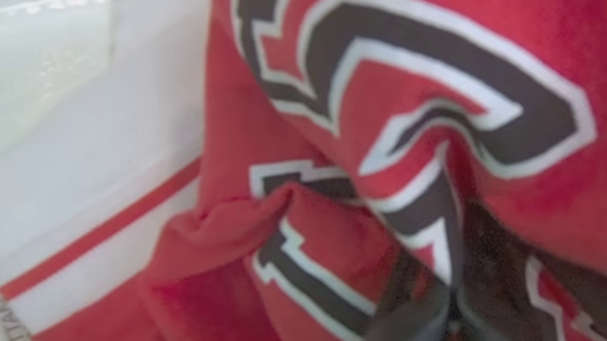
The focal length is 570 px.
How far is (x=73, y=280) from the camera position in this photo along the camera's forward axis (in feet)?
0.506

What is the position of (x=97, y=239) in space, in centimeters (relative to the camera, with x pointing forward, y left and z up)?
(15.7, 4.9, -1.7)

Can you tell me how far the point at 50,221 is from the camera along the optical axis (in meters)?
0.163

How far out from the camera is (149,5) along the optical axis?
16.0 centimetres

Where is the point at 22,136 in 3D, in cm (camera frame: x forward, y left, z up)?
(16.4, 6.8, 0.8)

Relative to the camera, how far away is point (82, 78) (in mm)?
163

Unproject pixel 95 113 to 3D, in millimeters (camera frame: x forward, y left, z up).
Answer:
(164, 51, 14)

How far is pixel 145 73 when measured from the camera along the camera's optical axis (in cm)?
16.5

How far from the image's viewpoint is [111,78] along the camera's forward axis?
164 millimetres

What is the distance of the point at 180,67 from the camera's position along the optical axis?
0.164 metres

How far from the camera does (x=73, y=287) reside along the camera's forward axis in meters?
0.153

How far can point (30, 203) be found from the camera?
16.3cm
